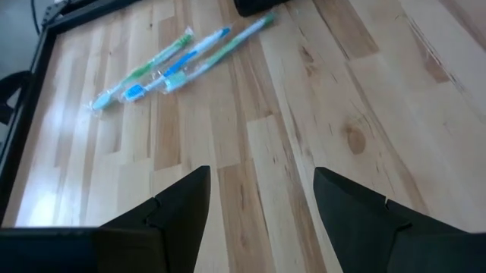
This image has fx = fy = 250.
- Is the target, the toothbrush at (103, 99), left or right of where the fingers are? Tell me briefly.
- Easy: left.
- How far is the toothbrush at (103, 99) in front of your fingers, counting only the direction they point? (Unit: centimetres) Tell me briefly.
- 26.7 centimetres or so.
